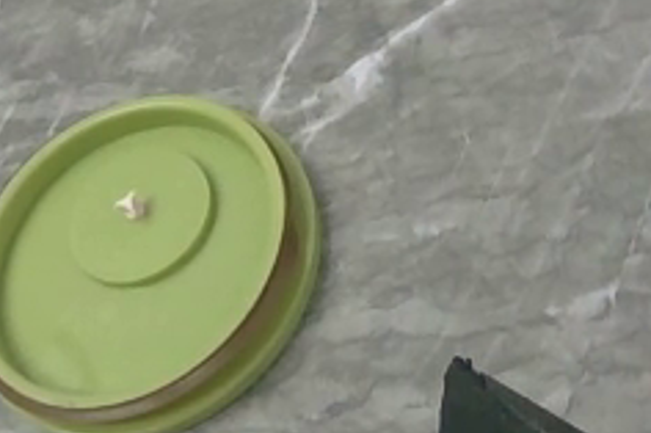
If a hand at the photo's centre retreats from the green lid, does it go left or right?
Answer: right
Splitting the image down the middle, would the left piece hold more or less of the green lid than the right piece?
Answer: more
